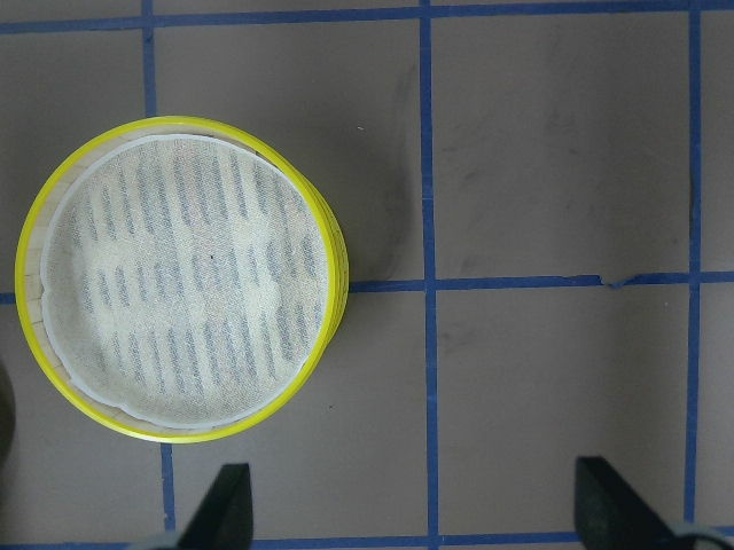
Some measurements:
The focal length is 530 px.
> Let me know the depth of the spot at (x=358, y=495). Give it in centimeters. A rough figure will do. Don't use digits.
forty-nine centimetres
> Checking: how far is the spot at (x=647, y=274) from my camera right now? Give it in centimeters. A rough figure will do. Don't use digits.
forty-seven centimetres
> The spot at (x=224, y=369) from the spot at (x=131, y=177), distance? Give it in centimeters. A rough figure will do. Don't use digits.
fifteen centimetres
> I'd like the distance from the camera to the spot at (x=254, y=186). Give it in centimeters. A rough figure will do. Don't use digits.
thirty-eight centimetres
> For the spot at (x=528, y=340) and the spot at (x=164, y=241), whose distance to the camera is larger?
the spot at (x=528, y=340)
